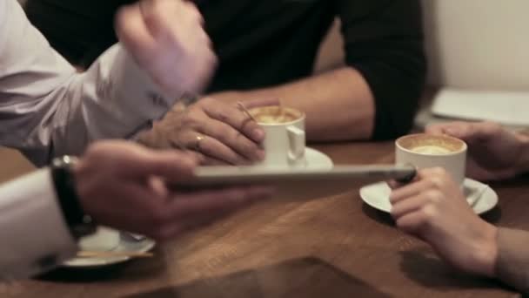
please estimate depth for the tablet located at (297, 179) The camera is 0.976 m from the tablet located at (297, 179).
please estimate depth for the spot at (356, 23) The camera is 1.645 m from the spot at (356, 23).
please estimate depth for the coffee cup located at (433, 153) The camera is 1.283 m from the coffee cup located at (433, 153).
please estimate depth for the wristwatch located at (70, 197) The camera is 0.937 m from the wristwatch located at (70, 197).
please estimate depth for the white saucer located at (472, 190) The camera is 1.319 m from the white saucer located at (472, 190).
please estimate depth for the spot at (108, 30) The camera is 1.848 m from the spot at (108, 30).
